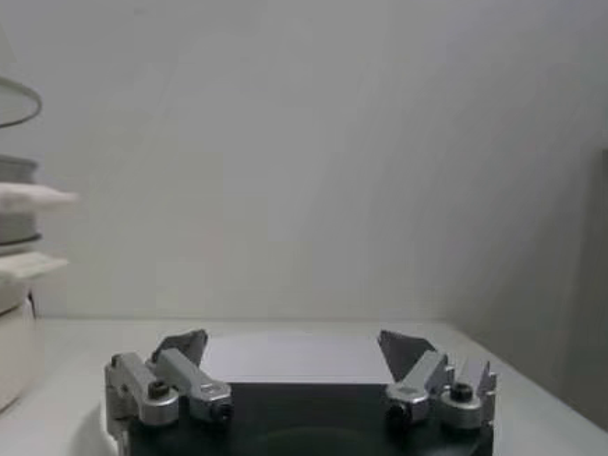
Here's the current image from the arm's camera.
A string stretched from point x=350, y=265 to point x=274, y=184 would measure 175 millimetres.
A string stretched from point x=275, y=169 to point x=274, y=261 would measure 142 millimetres.
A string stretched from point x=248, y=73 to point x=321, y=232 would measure 263 millimetres.
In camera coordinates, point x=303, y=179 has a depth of 700 millimetres.
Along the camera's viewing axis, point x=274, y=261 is 710 millimetres out.
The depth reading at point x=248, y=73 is 675 millimetres.
